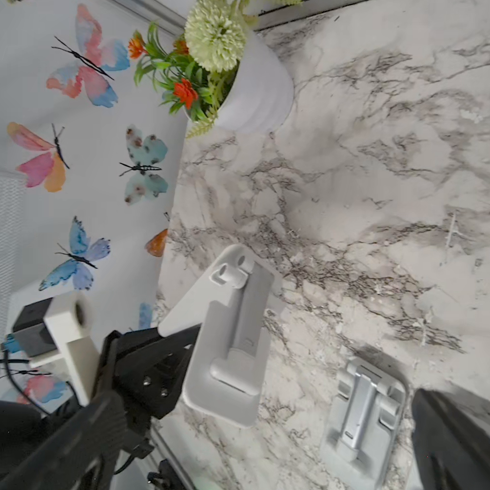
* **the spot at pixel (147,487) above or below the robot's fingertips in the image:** below
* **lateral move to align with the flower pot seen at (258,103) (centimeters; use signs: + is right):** -0.5
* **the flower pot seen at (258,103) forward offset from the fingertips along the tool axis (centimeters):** 36.2
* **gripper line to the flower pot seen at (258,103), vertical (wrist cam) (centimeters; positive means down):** -3.4
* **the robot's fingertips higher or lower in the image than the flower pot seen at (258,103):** lower
